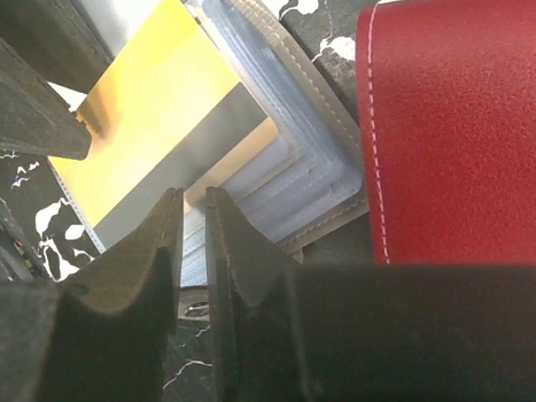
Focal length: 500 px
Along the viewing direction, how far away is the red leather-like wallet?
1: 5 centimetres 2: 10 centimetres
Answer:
2
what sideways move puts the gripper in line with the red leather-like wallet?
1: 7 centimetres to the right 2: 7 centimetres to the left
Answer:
1
